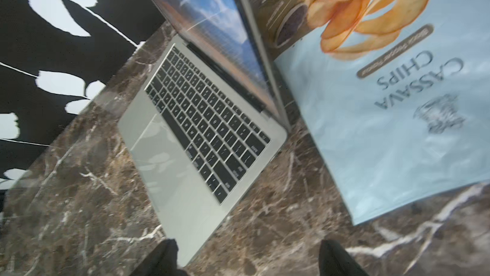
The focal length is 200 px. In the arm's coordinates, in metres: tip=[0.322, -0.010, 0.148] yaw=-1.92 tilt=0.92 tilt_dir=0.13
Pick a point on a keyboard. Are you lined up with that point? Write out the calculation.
Keyboard: at (223, 142)
Going straight down, the gripper lands at: (316, 225)
Offset right in the picture ≈ -0.113 m
Offset up in the picture ≈ 0.093 m
Picture right, in the arm's axes = (cos(yaw), sin(yaw)) = (cos(-1.92), sin(-1.92)) = (-0.342, -0.940)
Picture up, in the arm's axes = (-sin(yaw), cos(yaw)) = (0.940, -0.342)
Move = offset right × picture right + offset up × picture up = -0.113 × (-0.342, -0.940) + 0.093 × (0.940, -0.342) = (0.126, 0.074) m
Target = tip + move = (0.322, -0.010) + (0.126, 0.074) = (0.448, 0.064) m
Distance to move = √(0.126² + 0.074²) = 0.146 m
Lined up (within 0.02 m)? 0.146 ≥ 0.02, so no
